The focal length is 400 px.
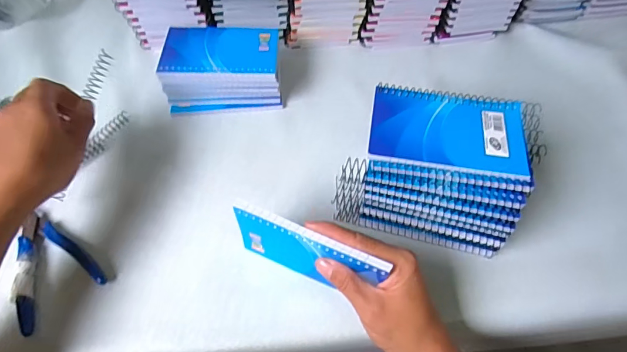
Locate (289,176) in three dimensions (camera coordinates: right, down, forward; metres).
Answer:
(-0.025, 0.000, 0.429)

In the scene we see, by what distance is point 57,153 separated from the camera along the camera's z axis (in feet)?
1.088

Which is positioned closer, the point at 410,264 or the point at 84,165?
the point at 410,264

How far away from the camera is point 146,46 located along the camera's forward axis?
52.5 cm

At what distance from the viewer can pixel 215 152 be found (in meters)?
0.445

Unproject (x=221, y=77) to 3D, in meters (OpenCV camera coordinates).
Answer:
(-0.102, -0.109, 0.448)

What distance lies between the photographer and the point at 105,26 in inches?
21.58

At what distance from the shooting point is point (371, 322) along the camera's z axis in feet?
0.963

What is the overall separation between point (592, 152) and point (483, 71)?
0.162 metres

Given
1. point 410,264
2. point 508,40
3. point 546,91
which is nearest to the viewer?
point 410,264

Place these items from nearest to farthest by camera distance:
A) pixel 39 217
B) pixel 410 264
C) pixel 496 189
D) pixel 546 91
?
pixel 410 264
pixel 496 189
pixel 39 217
pixel 546 91

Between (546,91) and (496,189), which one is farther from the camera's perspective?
(546,91)

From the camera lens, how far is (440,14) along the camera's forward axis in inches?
20.38

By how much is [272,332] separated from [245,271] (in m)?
0.059

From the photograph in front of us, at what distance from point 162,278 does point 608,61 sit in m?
0.592

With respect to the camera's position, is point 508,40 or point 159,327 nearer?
point 159,327

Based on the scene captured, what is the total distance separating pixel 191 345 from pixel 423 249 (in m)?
0.221

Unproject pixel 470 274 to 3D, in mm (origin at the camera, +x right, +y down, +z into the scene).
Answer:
(144, 91, 370)

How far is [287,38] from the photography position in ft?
1.757

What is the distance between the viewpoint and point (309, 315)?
0.349 meters

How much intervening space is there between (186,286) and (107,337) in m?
0.072

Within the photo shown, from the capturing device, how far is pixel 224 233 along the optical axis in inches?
15.36

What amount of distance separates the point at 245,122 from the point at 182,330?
0.233 metres
